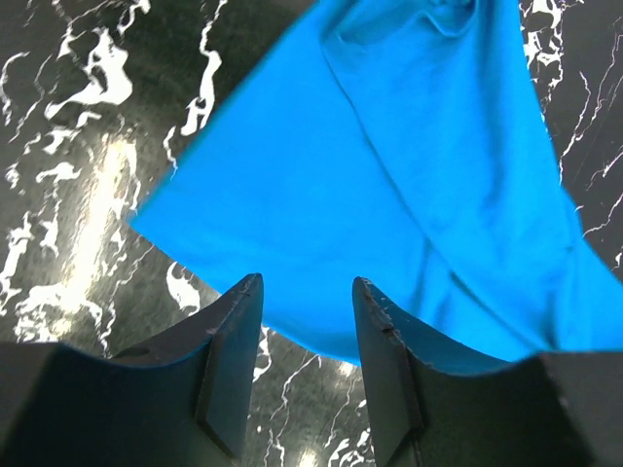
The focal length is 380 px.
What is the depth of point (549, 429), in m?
0.04
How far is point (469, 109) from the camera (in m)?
0.26
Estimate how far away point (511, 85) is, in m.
0.26
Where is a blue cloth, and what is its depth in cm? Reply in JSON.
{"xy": [382, 153], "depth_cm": 26.4}
